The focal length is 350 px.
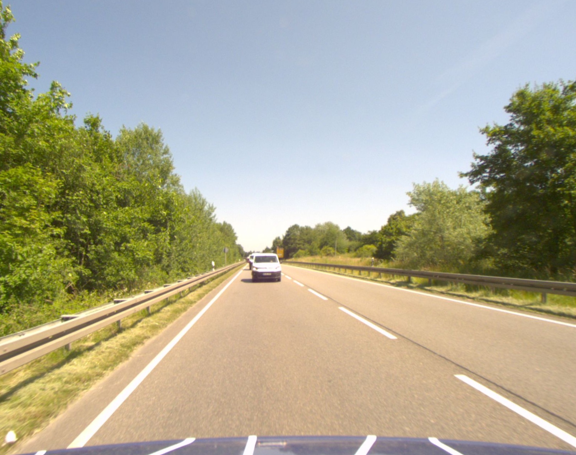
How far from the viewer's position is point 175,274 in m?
21.0

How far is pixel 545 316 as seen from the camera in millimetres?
8779

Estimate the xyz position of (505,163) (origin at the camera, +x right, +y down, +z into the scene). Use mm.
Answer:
(9156, -2636, 16571)

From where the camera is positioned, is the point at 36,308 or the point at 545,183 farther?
the point at 545,183

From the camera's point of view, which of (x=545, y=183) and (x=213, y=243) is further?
(x=213, y=243)

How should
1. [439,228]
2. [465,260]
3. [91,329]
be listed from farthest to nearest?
[439,228] → [465,260] → [91,329]

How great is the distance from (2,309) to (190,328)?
4.34m

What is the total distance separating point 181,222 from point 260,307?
50.4 ft

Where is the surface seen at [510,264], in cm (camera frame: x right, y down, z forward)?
(1006, 179, 1731)

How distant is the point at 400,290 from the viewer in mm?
15240

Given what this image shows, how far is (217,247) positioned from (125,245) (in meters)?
23.2

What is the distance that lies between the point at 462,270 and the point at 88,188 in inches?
743

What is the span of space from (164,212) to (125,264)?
25.2 ft

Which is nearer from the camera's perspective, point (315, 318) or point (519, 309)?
point (315, 318)

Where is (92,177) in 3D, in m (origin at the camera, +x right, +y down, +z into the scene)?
(-8.83, -2.20, 15.20)

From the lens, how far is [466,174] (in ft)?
57.9

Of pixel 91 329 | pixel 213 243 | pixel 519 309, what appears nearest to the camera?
pixel 91 329

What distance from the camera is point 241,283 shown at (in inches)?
843

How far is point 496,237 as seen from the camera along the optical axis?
670 inches

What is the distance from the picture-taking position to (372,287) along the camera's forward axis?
16.5 metres

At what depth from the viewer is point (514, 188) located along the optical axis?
1535 centimetres

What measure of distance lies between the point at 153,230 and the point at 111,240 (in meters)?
4.80

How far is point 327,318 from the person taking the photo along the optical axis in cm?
889
